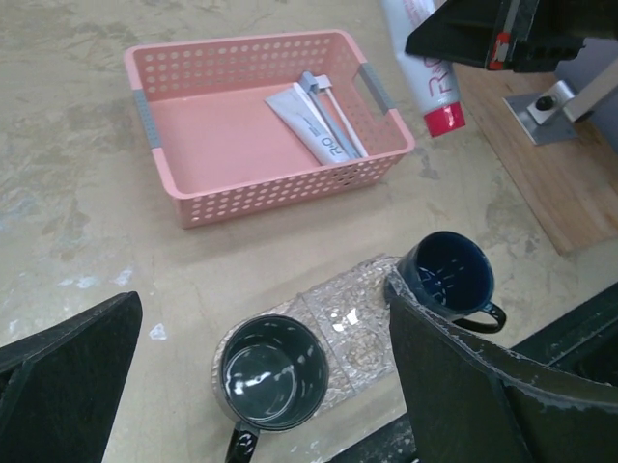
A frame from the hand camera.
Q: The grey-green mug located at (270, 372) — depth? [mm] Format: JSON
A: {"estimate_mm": 411}
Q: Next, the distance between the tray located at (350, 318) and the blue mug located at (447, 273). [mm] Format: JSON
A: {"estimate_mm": 168}
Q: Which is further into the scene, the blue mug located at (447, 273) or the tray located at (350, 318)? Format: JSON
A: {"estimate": "blue mug"}
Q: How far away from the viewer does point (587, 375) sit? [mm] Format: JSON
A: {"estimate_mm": 513}
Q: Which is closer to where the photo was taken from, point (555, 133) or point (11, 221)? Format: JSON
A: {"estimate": "point (11, 221)"}
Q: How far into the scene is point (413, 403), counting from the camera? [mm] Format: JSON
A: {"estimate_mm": 122}
